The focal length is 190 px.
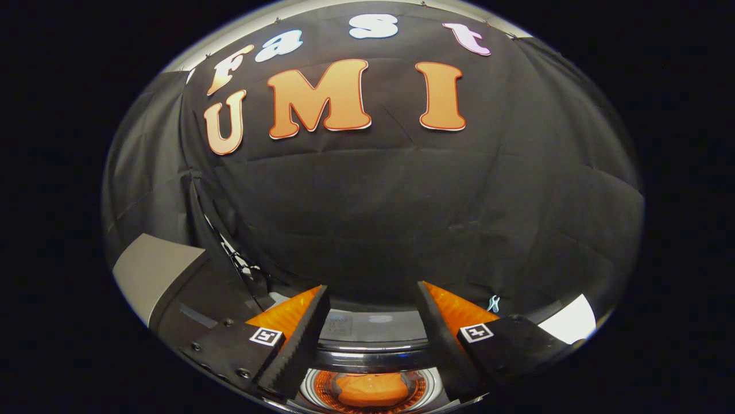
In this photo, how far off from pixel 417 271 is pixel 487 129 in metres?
0.76

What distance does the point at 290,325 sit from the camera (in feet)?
0.28

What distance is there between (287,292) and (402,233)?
3.504ft

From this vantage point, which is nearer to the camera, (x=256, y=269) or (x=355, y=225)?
(x=355, y=225)

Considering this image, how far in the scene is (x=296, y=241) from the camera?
0.85m

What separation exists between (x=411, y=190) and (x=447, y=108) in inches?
14.59

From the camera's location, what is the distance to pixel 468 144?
0.56m

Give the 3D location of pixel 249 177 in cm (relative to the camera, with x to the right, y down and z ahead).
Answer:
(-54.6, -19.1, 69.5)

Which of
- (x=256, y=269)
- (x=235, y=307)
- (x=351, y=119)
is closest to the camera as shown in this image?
(x=351, y=119)

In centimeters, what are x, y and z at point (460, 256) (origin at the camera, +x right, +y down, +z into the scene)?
(40.3, 21.9, 77.3)

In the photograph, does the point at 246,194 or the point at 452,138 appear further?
the point at 246,194

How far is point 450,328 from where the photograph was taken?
0.264ft

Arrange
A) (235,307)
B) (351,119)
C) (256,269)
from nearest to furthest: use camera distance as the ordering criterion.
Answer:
(351,119)
(235,307)
(256,269)

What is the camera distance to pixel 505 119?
1.634ft

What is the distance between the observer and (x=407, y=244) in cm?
75.4

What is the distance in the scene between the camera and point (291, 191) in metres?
0.70

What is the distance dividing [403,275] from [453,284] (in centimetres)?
29.8

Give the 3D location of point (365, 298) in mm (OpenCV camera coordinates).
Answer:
(-40, 551, 990)

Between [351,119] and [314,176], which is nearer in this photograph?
[351,119]

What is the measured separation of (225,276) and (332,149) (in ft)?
3.37

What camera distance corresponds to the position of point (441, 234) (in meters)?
0.73

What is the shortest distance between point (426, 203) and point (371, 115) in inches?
15.99

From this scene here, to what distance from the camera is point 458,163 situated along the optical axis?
1.941 feet
